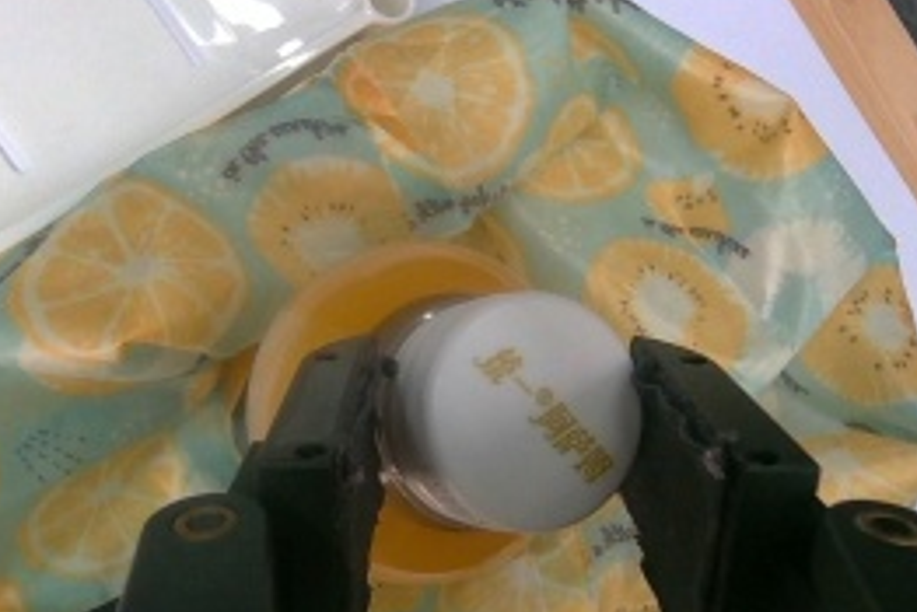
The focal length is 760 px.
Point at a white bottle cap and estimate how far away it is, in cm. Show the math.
Position in the image: (512, 400)
Edge pixels: (511, 295), (511, 529)
Apparent span = 529 - 295 = 234 px
True span ≈ 2.8 cm
Distance = focal length · true span / apparent span = 760 · 2.8 / 234 = 9.1 cm
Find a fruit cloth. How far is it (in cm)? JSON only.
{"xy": [533, 131], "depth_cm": 20.8}
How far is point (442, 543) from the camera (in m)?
0.133
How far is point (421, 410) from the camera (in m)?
0.089
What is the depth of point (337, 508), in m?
0.075
